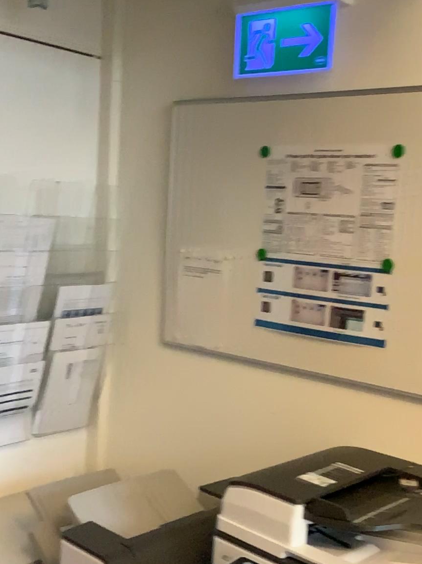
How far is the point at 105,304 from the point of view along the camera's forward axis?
259 centimetres

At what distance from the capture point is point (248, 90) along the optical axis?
219 centimetres

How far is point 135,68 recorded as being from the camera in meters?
2.48

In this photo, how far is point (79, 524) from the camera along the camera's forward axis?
1.82m

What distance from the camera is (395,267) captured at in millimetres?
1910

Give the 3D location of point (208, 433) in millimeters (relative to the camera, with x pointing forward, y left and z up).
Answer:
(2340, 8, -453)

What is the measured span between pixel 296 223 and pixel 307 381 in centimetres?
42

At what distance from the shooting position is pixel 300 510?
1609 mm

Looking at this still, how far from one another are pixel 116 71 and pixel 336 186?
931 mm

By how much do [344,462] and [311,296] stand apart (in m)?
0.46

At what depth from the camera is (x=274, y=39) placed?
2089mm

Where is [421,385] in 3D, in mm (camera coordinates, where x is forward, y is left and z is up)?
(1880, -509, -249)

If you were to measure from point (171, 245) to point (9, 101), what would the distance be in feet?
2.10

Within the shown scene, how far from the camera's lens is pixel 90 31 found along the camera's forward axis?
2.49 metres

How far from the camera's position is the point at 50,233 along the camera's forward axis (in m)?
2.47

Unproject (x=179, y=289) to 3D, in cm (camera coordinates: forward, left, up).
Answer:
(238, 10, -2)
